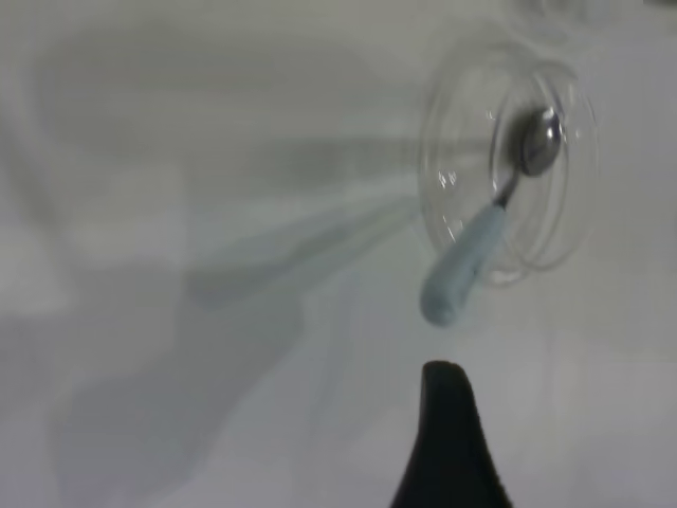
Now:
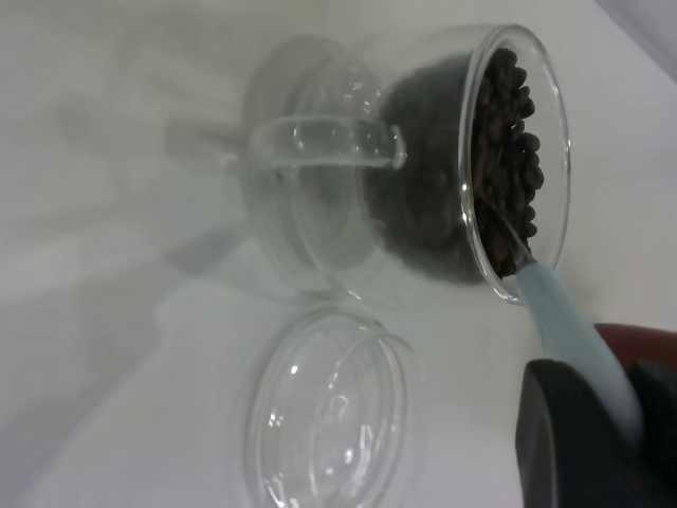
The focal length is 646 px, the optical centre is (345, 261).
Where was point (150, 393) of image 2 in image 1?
[387, 91]
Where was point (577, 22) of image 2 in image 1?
out of view
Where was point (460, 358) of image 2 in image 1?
[631, 148]
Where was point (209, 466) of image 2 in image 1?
[428, 175]
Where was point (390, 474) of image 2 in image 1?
[565, 239]
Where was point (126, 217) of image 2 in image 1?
out of view
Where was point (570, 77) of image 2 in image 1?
out of view
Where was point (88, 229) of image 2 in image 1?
out of view
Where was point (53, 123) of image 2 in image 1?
out of view
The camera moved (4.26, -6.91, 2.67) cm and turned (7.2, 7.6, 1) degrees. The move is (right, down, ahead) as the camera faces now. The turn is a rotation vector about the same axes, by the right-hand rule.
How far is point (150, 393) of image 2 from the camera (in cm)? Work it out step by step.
Same point in image 1: (387, 91)
Lens distortion: small
Corrected for the turn = (387, 91) rotated by (-7.2, -7.6, -1) degrees = (299, 176)
Disparity in y = 176 - 393 = -217 px
Pixels from centre = 176 - 261 = -85 px
Depth = (focal length * move down - pixels from centre * move ahead) / disparity = (646 * (-6.91) - (-85) * 2.67) / (-217) = (-4463.86 - (-226.95)) / (-217) = -4236.91 / (-217) = 19.5 cm
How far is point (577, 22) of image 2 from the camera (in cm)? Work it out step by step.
Same point in image 1: out of view, so can't triangulate
Depth by eye: about 47.0 cm
